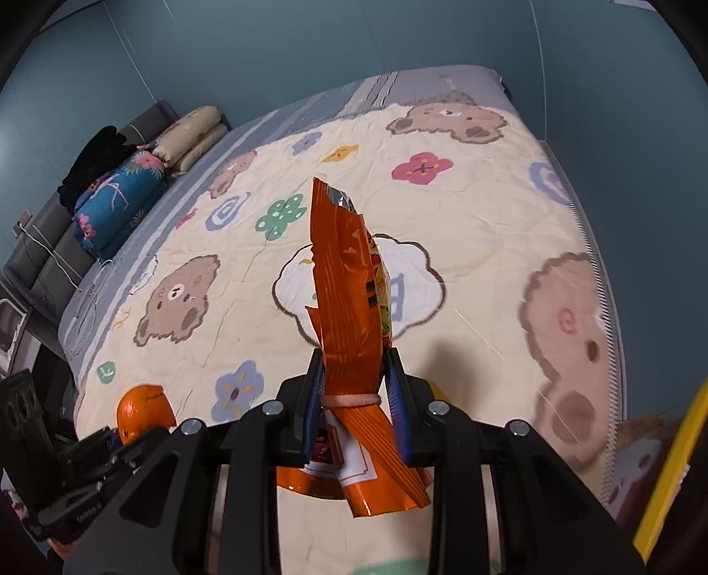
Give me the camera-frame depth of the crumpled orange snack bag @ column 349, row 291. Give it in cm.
About 8.9 cm
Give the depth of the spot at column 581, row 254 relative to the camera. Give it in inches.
About 7.7 in
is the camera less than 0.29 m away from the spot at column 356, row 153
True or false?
False
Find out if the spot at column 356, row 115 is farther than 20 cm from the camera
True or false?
True
